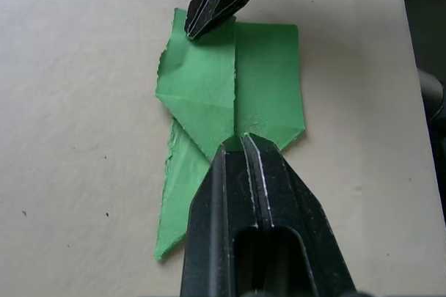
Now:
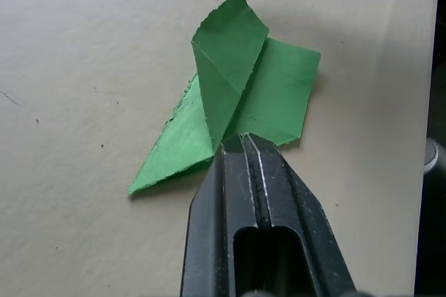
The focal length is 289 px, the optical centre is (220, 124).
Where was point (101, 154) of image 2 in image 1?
[110, 223]
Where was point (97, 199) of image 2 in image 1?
[125, 276]
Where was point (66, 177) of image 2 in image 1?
[82, 264]
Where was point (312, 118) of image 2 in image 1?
[311, 102]
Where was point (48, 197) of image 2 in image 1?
[71, 295]
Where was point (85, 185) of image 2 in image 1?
[106, 266]
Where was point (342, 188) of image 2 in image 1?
[362, 167]
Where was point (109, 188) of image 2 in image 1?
[133, 259]
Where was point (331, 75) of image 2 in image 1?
[314, 45]
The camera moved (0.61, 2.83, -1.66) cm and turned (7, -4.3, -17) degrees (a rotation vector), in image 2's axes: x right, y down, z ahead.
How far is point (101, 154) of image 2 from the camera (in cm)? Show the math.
In image 1: (110, 223)
Lens distortion: small
Corrected for the turn = (110, 223) rotated by (-7, 4.3, 17) degrees = (100, 226)
Disparity in y = 226 - 154 = 72 px
Pixels from centre = 226 - 124 = 102 px
Depth = (focal length * move down - pixels from centre * move ahead) / disparity = (289 * 2.83 - 102 * (-1.66)) / 72 = (817.87 - (-169.32)) / 72 = 987.19 / 72 = 13.7 cm
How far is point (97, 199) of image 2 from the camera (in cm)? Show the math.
In image 1: (125, 276)
Lens distortion: small
Corrected for the turn = (125, 276) rotated by (-7, 4.3, 17) degrees = (96, 285)
Disparity in y = 285 - 199 = 86 px
Pixels from centre = 285 - 124 = 161 px
Depth = (focal length * move down - pixels from centre * move ahead) / disparity = (289 * 2.83 - 161 * (-1.66)) / 86 = (817.87 - (-267.26)) / 86 = 1085.13 / 86 = 12.6 cm
